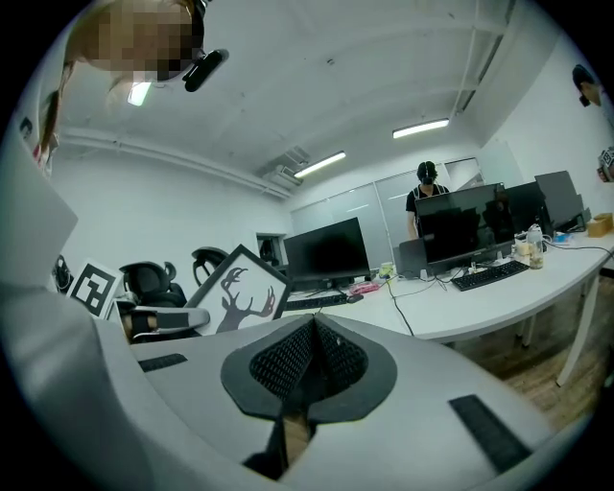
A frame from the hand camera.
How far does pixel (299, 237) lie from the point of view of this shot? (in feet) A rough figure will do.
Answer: 3
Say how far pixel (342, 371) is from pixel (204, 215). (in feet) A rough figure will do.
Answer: 10
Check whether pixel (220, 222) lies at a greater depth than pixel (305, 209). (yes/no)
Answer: no
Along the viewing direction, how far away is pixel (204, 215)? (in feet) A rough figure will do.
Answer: 7
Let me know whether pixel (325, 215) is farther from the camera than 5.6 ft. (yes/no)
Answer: yes
